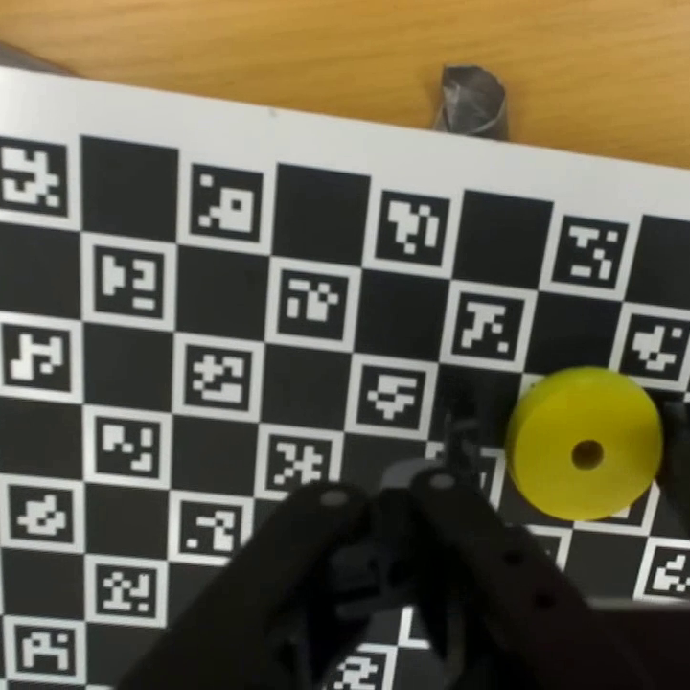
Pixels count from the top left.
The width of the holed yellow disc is 3.6 centimetres.
